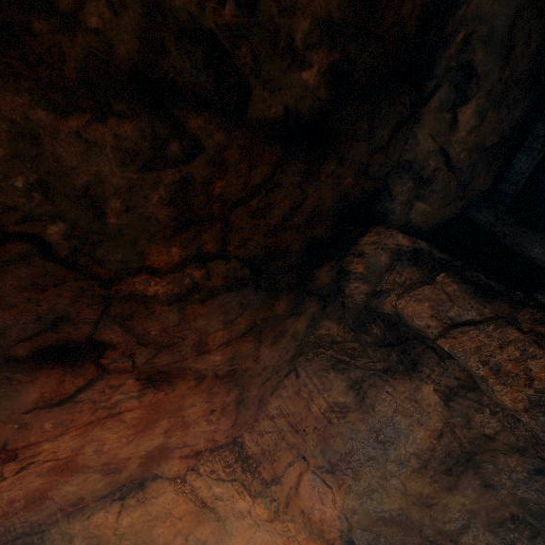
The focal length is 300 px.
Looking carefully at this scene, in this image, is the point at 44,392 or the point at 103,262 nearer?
the point at 103,262

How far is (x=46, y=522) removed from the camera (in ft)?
20.6

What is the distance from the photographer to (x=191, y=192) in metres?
2.93

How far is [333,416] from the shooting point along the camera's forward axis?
6473 mm

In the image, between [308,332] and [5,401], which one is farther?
[308,332]

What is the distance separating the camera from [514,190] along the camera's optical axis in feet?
12.7

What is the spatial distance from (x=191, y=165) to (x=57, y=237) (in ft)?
4.23

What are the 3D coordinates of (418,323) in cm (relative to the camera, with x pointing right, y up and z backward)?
(205, -72, -421)

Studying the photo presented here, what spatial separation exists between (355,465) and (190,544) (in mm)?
4467

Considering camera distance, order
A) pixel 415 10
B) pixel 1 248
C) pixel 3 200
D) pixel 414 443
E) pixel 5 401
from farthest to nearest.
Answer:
pixel 414 443, pixel 5 401, pixel 415 10, pixel 1 248, pixel 3 200

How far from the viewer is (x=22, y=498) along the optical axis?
5.23 m

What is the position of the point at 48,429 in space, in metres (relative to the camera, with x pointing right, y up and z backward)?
(-3.02, -2.13, -4.08)

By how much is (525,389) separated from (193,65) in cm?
438

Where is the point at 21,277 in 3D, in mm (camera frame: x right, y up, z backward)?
(-2141, -51, -2630)

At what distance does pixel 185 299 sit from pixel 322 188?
210 cm

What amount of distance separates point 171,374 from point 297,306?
224cm

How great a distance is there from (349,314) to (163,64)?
4344mm

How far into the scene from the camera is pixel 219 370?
5.14 m

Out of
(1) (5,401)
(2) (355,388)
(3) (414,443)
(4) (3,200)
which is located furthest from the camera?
(2) (355,388)

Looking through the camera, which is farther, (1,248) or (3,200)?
(1,248)

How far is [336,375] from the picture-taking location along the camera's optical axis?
6.13 metres

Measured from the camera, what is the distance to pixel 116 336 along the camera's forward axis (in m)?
3.63

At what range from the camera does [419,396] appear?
203 inches
